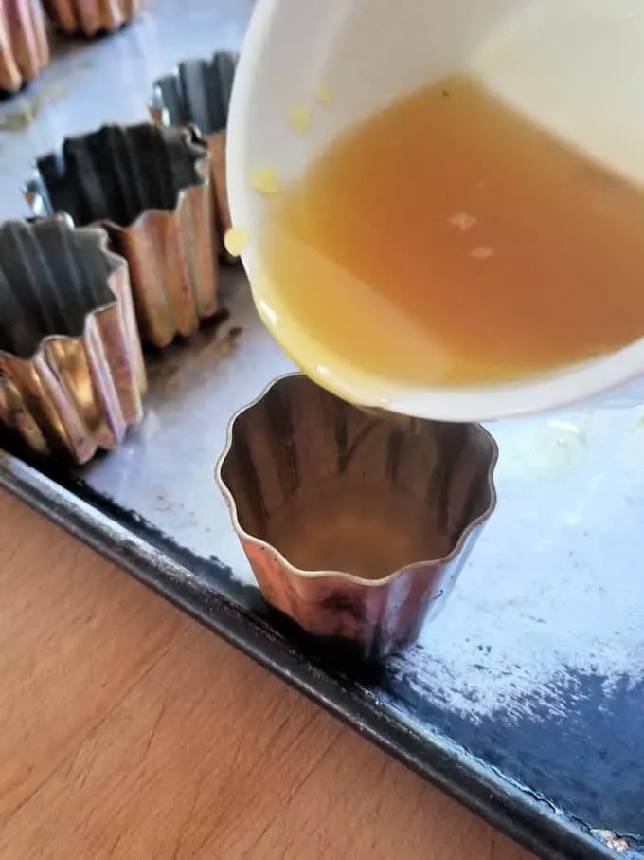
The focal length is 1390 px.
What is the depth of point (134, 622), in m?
0.26
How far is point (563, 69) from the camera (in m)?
0.25
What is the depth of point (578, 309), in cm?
23.8
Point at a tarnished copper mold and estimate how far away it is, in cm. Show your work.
Location: (355, 510)
Edge pixels: (230, 428), (455, 581)
Apparent span = √((455 − 230)² + (581 − 428)²) = 272 px
Physical span ≈ 5.3 cm
Depth = focal length × physical span ÷ apparent span = 1390 × 5.3 ÷ 272 = 27.1 cm
